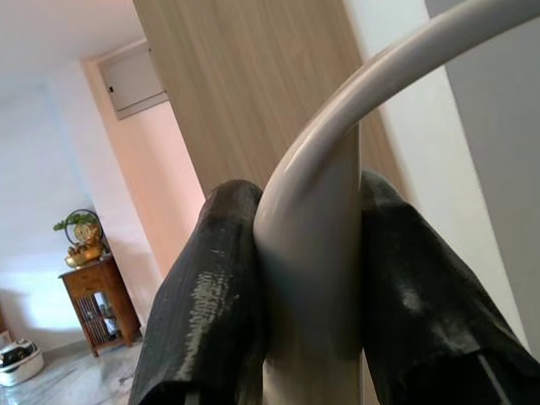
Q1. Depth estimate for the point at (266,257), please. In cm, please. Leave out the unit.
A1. 6.7

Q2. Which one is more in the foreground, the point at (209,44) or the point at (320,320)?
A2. point at (320,320)

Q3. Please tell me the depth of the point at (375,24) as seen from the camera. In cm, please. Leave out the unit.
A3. 73.1

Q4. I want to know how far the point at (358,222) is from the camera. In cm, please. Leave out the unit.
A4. 6.8

